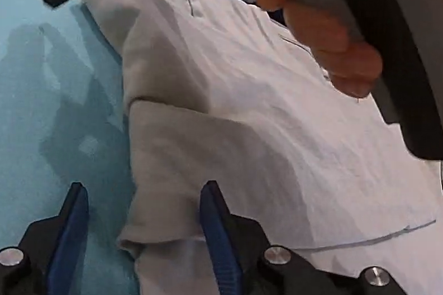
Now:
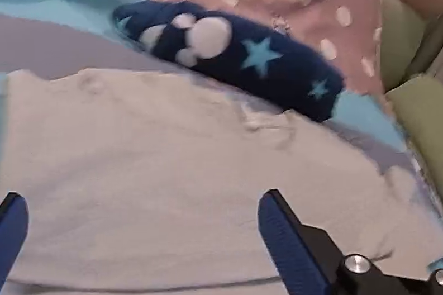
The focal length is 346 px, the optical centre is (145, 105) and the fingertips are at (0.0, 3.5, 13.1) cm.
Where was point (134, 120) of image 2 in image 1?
[245, 53]
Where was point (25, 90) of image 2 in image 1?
out of view
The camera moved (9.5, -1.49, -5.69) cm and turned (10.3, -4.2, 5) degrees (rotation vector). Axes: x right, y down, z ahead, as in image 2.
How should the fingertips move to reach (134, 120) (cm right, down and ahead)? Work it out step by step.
Same point in image 1: (245, 53)
Lens distortion: small
With the camera's turn undone = (245, 53) rotated by (-10.3, 4.2, -5) degrees = (269, 105)
Shift in x = 269 − 134 = 135 px
Pixels from centre = 269 − 145 = 124 px
Depth = (focal length × move right − pixels from centre × move ahead) / shift = (346 × 9.5 − 124 × (-5.69)) / 135 = (3287 − (-705.56)) / 135 = 3992.56 / 135 = 29.6 cm
Right of the camera = (x − centre x) × depth / focal length = (134 − 145) × 29.6 / 346 = -0.9 cm
Down from the camera = (y − centre y) × depth / focal length = (120 − 105) × 29.6 / 346 = 1.3 cm
Offset = (right, down, depth) − fingertips = (-0.9, 1.3, 29.6) − (0.0, 3.5, 13.1) = (-0.9, -2.2, 16.5) cm
Between the fingers? no
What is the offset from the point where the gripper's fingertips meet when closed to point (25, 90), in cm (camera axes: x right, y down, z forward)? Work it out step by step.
Same point in image 1: out of view, so can't triangulate
Depth ≈ 26.3 cm
Right of the camera ≈ -9.5 cm
Down from the camera ≈ -1.2 cm
Offset = (right, down, depth) − fingertips = (-9.5, -1.2, 26.3) − (0.0, 3.5, 13.1) = (-9.5, -4.7, 13.2) cm
Between the fingers? no
